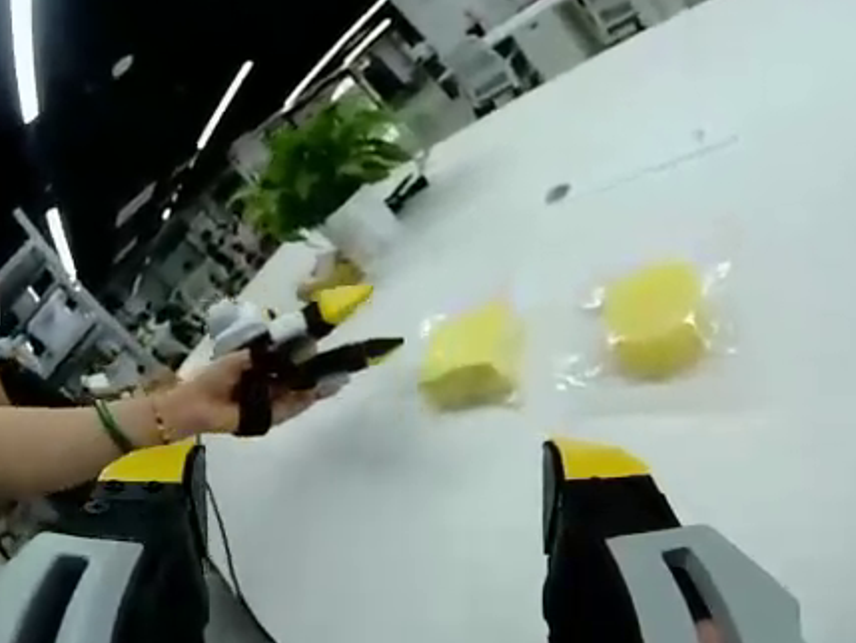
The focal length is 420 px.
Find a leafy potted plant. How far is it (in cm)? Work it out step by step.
Position in the image: (326, 158)
Opposite edges: (270, 140), (385, 207)
Span in pixels = sqrt((385 - 270)^2 + (207 - 140)^2) = 133 px
Physical span: about 27.2 cm
Distance = focal length * physical span / span in pixels = 420 * 27.2 / 133 = 85.9 cm
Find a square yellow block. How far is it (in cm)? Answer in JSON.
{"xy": [473, 348], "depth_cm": 35.0}
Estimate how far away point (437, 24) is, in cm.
495.8
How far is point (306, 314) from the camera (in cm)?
37.9
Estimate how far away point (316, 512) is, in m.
0.379
